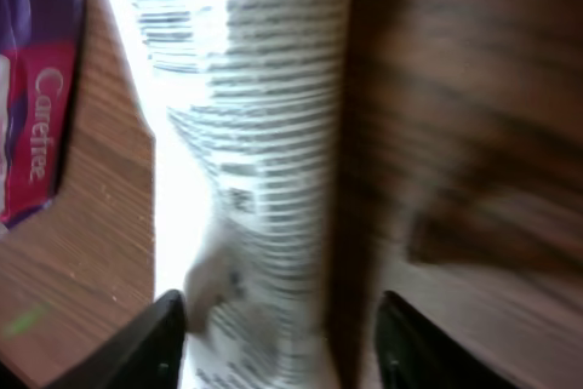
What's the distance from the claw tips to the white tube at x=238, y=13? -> That's about 68 millimetres.
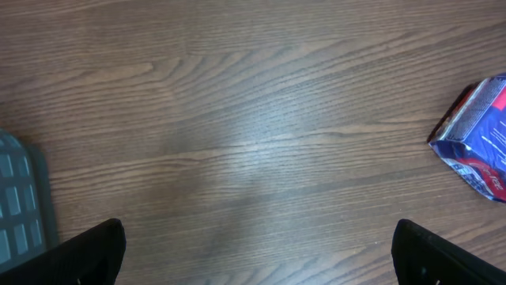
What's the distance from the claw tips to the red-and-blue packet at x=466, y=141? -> That's about 332 millimetres.
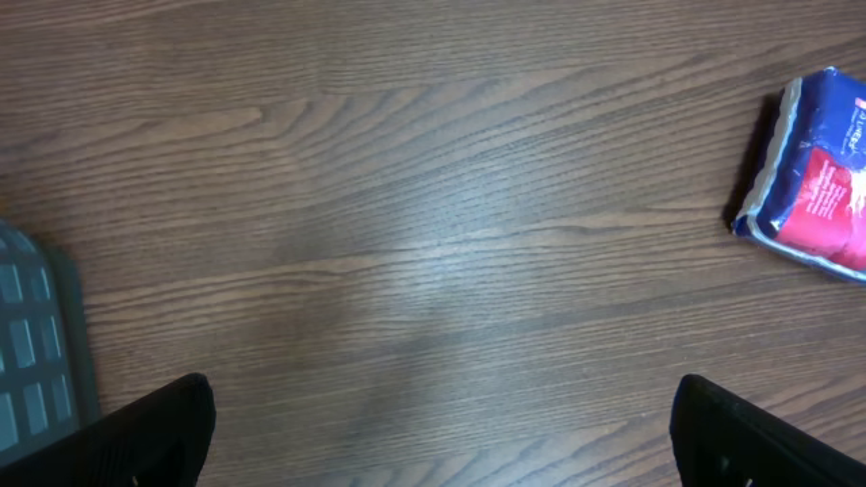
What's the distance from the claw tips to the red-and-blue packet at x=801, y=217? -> That's about 336 millimetres.
